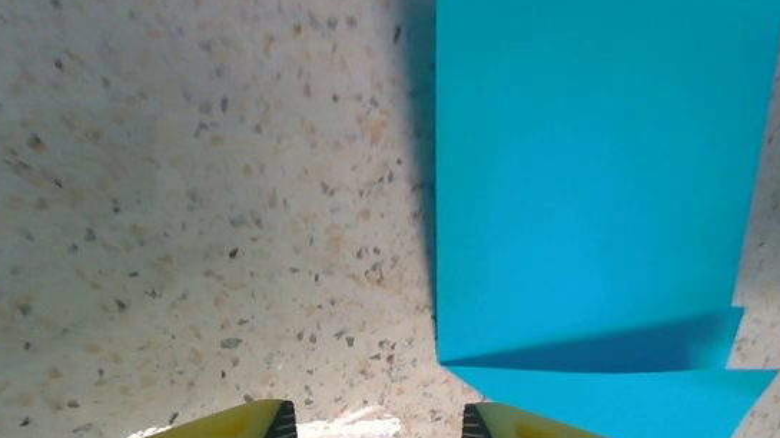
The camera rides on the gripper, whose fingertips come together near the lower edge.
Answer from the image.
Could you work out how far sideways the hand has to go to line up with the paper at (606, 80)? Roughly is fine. My estimate is 0.06 m right.
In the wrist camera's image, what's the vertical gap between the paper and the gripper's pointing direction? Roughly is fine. Jog 0.04 m up.
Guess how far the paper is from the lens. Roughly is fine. The camera is 0.14 m from the paper.
